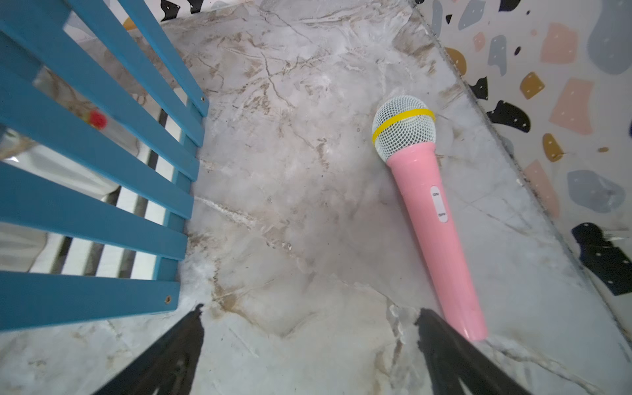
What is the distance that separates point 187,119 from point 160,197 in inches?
3.22

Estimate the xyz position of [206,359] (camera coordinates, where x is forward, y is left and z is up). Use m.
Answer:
(0.169, 0.079, -0.116)

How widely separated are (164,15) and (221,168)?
0.30 m

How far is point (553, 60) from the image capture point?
201mm

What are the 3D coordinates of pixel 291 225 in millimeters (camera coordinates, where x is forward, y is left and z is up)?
(199, 18, -25)

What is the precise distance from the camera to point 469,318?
0.482ft

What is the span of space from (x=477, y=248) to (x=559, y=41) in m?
0.19

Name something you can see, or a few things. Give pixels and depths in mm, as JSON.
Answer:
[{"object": "pink microphone", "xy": [431, 205], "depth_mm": 164}]

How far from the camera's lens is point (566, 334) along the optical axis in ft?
0.51

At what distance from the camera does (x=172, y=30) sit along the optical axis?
1.038 ft

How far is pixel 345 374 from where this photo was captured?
0.520 feet

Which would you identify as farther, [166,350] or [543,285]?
[543,285]

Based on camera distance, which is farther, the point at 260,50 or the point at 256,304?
the point at 260,50

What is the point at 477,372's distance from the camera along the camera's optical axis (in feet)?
0.21

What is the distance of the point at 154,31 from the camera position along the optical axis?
0.18 metres

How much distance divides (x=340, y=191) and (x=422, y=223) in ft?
0.24

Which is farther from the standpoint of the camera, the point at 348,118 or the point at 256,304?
the point at 348,118

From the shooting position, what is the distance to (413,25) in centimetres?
27.8
